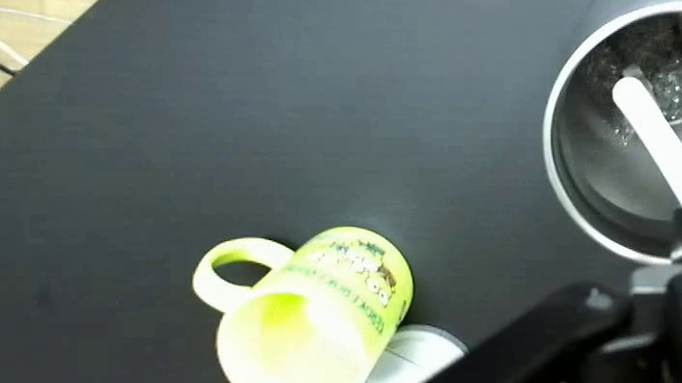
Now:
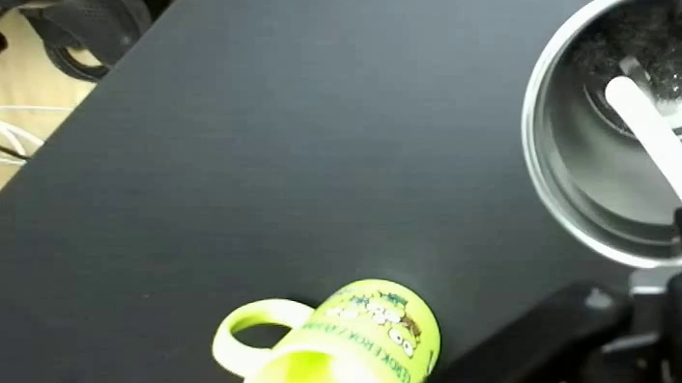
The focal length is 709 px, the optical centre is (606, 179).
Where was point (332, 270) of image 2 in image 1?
[313, 215]
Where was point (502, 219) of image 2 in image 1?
[484, 180]
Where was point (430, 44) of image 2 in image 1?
[428, 5]
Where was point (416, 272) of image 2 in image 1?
[395, 223]
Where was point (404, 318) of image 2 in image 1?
[381, 268]
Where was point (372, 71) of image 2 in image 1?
[368, 25]
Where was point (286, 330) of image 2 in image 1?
[266, 270]
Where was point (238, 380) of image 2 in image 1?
[217, 314]
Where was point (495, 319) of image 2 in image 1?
[467, 275]
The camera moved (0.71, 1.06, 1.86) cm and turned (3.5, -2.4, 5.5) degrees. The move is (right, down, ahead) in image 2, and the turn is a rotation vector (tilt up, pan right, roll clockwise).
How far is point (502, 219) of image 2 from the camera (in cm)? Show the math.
Match in image 1: (484, 180)
Lens distortion: small
With the camera's turn undone = (484, 180) rotated by (-3.5, 2.4, -5.5) degrees = (517, 233)
Parallax in x = 517 - 502 = 15 px
Pixels from centre = 517 - 606 = -89 px
Depth = (focal length * move right - pixels from centre * move ahead) / parallax = (709 * 0.71 - (-89) * 1.86) / 15 = (503.39 - (-165.54)) / 15 = 668.93 / 15 = 44.6 cm
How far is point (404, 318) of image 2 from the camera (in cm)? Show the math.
Match in image 1: (381, 268)
Lens distortion: small
With the camera's turn undone = (381, 268) rotated by (-3.5, 2.4, -5.5) degrees = (423, 331)
Parallax in x = 423 - 404 = 19 px
Pixels from centre = 423 - 606 = -183 px
Depth = (focal length * move right - pixels from centre * move ahead) / parallax = (709 * 0.71 - (-183) * 1.86) / 19 = (503.39 - (-340.38)) / 19 = 843.77 / 19 = 44.4 cm
